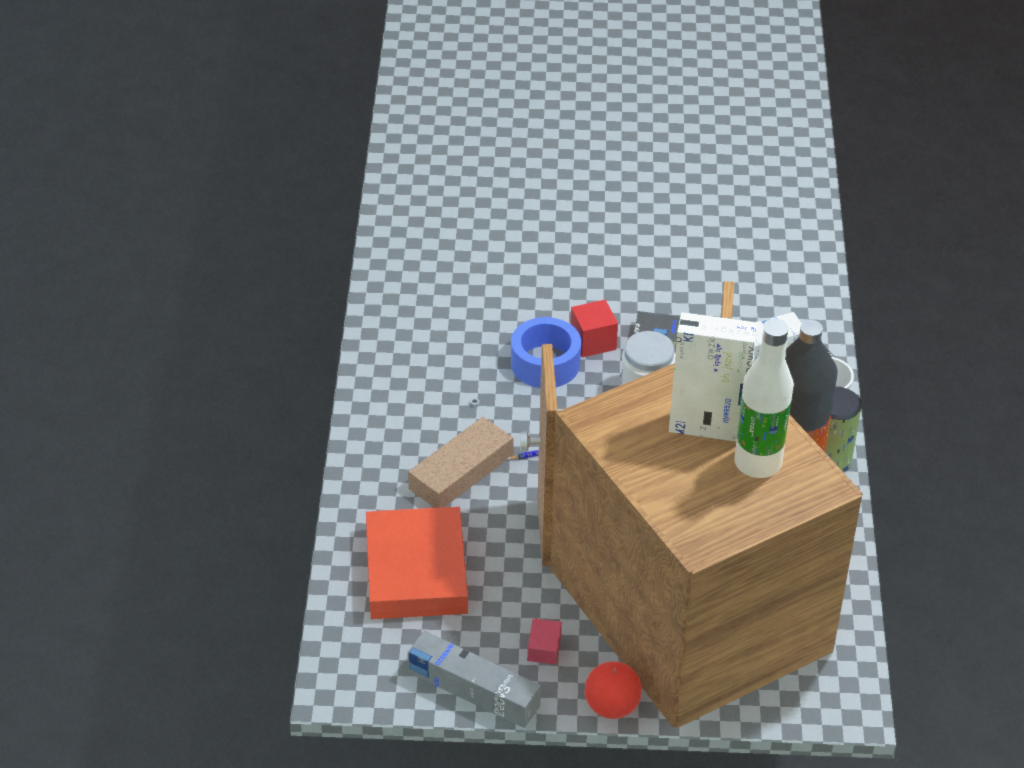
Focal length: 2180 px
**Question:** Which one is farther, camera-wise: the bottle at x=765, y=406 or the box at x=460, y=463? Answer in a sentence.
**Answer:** The box, it's more distant.

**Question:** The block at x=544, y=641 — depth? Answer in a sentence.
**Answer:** I'd say 2.89 metres.

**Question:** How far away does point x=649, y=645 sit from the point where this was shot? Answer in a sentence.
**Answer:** That's 2.80 metres.

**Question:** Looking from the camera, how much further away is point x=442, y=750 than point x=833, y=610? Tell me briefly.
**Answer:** About 0.77 metres further away.

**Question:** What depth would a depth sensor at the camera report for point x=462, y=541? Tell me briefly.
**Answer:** 3.00 metres or so.

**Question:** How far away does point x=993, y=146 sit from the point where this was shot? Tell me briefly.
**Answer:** Maybe 4.76 metres.

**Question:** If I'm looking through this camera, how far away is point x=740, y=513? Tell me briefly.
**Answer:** Roughly 2.68 metres from the viewpoint.

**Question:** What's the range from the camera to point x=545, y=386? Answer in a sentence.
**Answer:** I'd say 2.83 metres.

